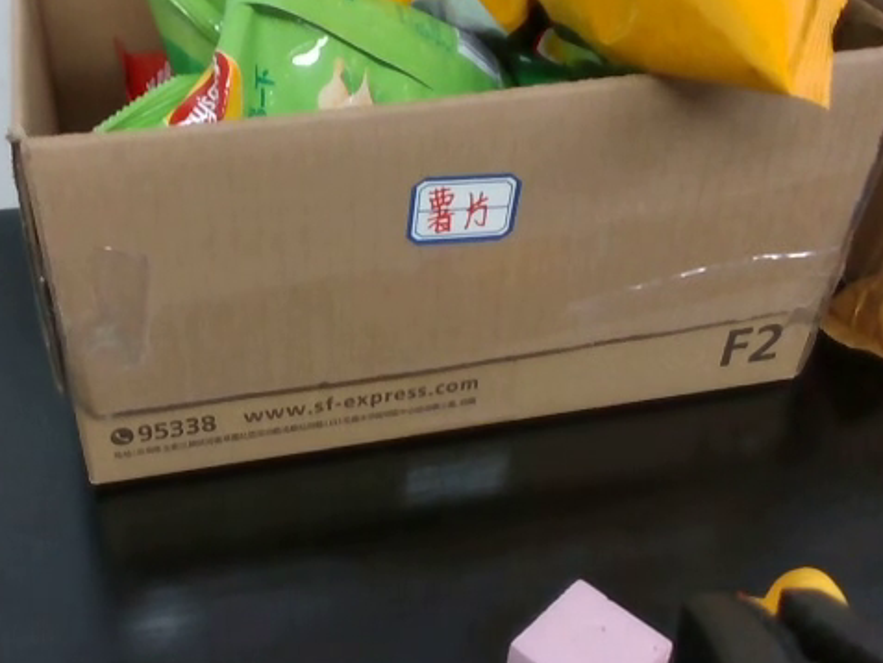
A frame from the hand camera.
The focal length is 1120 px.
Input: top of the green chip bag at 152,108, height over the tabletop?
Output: 164 mm.
